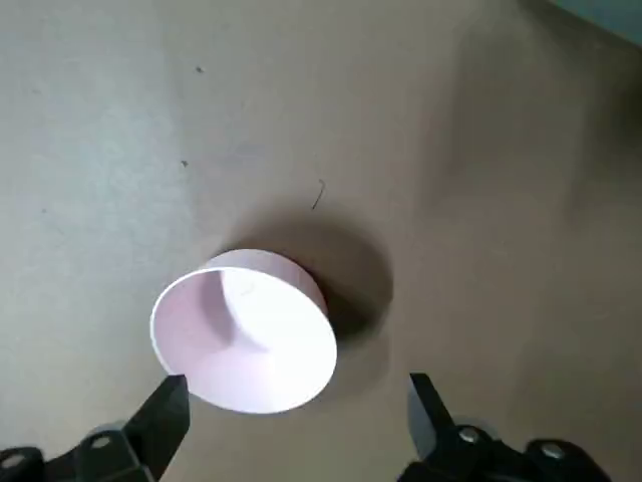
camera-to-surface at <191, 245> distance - 27.1cm
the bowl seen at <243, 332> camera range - 30.3cm
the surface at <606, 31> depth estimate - 18.6cm
